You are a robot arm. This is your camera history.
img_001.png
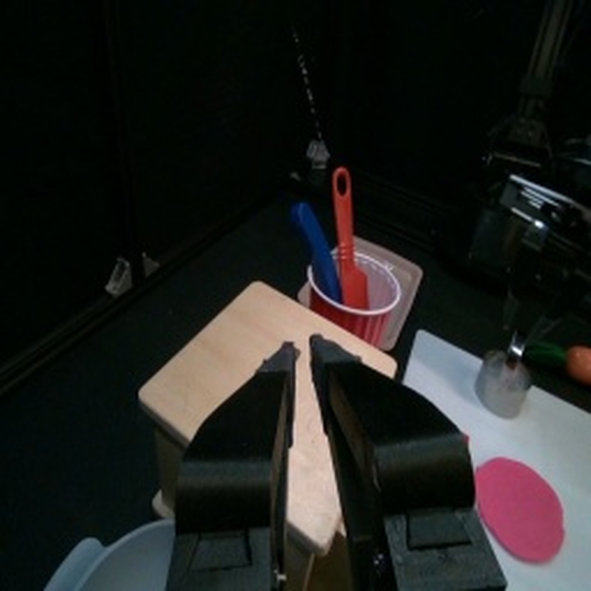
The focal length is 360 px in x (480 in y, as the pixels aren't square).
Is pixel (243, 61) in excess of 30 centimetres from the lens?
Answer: yep
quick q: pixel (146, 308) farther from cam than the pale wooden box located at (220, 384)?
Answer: yep
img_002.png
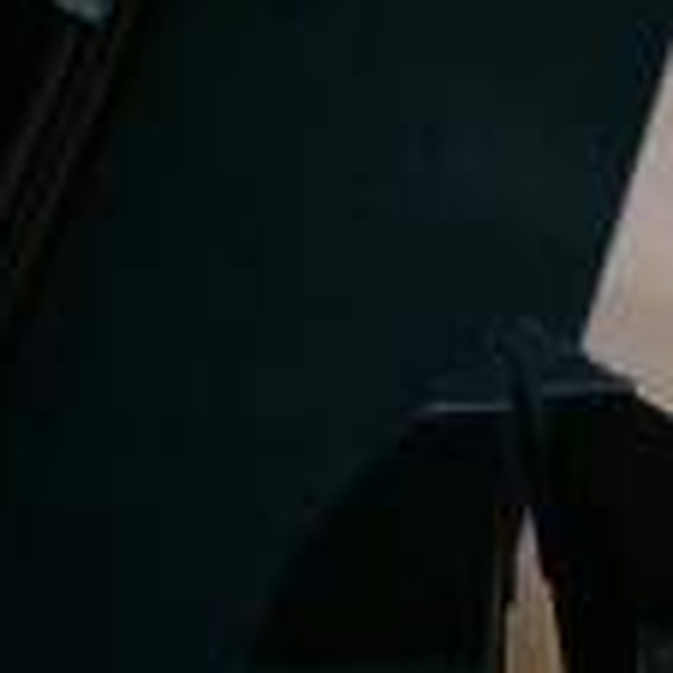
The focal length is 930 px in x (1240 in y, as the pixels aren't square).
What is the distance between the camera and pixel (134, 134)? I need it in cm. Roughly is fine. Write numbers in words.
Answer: thirty-nine centimetres
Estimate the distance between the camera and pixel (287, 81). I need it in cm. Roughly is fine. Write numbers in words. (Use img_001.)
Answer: seventy-six centimetres
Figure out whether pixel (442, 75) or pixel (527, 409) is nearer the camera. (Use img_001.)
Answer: pixel (527, 409)
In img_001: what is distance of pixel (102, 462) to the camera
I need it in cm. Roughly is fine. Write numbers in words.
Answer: thirty-six centimetres
